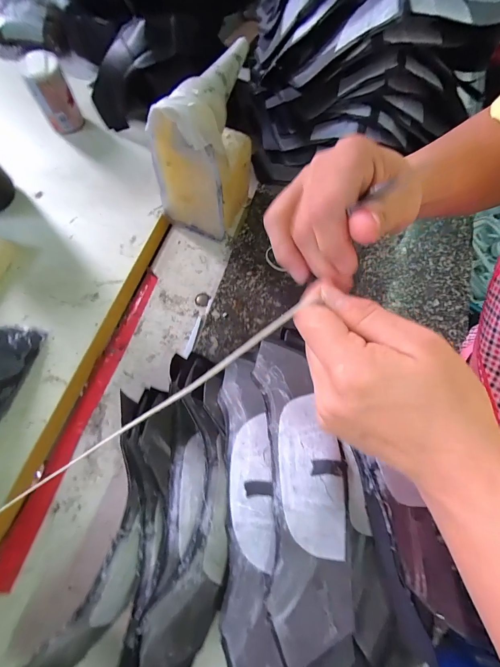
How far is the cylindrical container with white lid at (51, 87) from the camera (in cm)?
55.5
